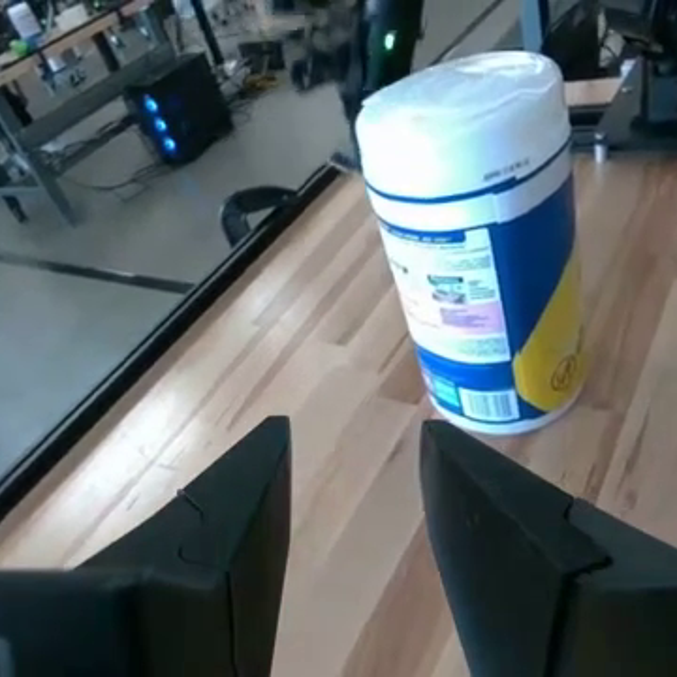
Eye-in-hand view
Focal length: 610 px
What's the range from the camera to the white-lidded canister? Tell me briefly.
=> 304 mm, roughly.
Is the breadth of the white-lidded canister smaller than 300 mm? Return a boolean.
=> True
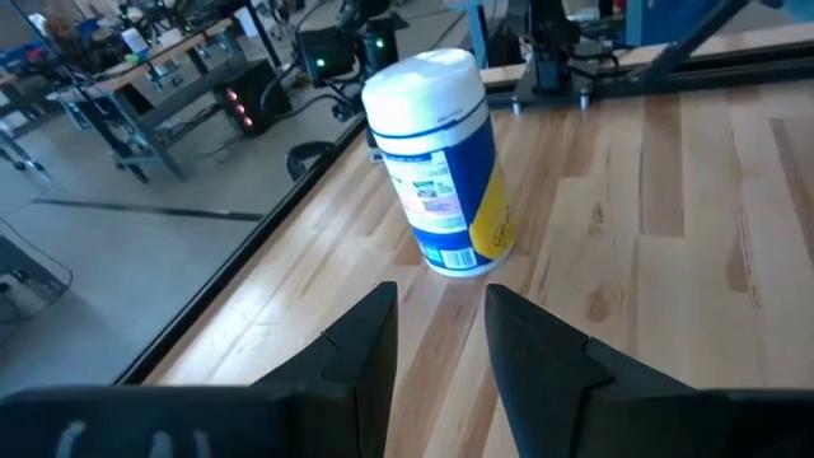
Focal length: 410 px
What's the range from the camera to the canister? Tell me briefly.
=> 354 mm, roughly.
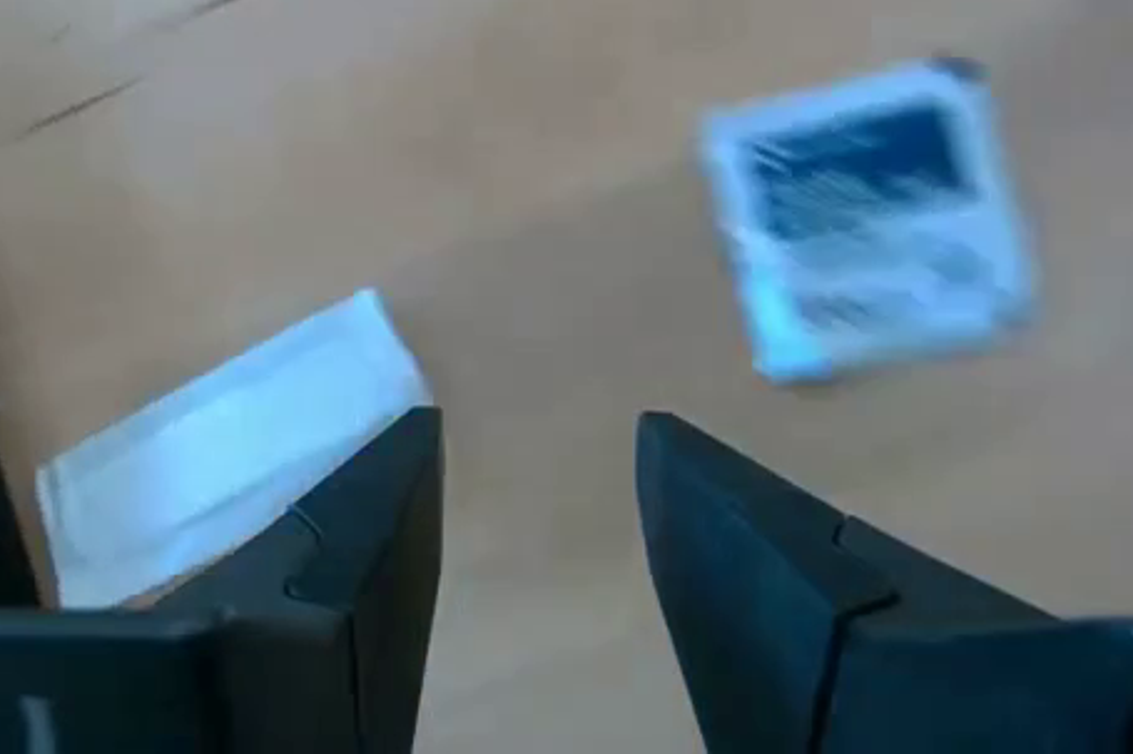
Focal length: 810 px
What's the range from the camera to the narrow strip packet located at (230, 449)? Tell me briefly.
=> 195 mm, roughly.
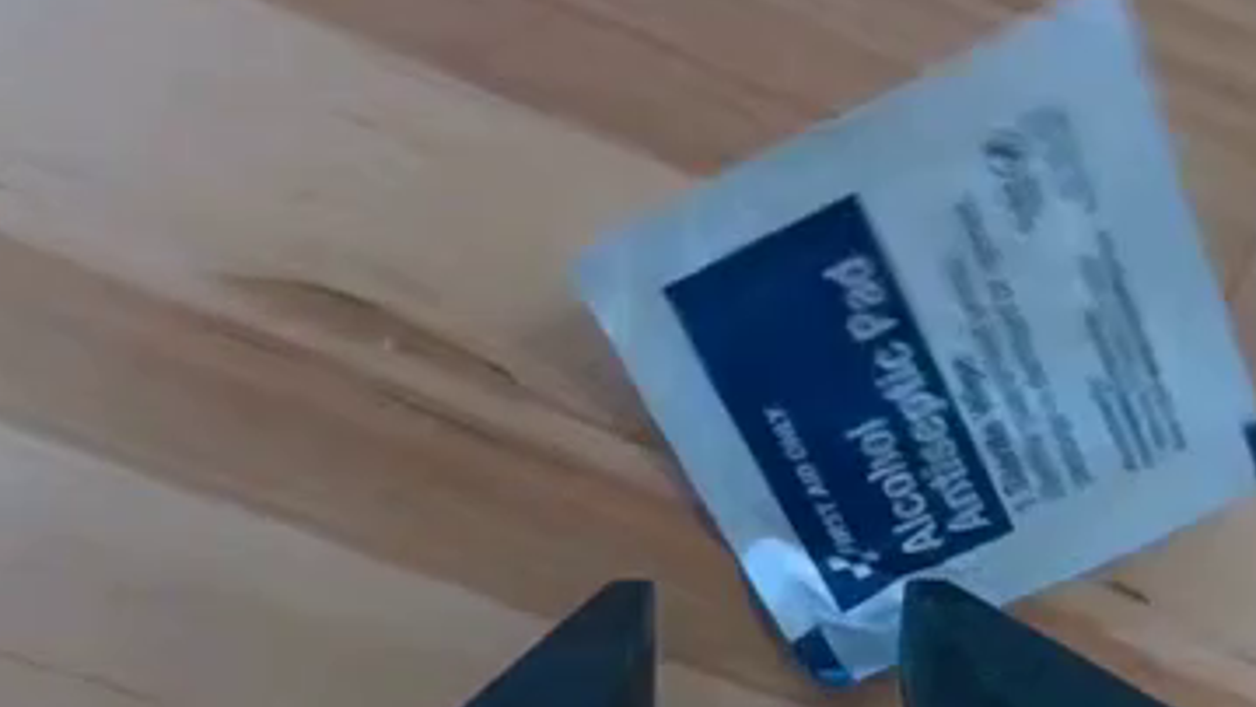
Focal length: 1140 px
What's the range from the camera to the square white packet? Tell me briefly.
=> 107 mm, roughly.
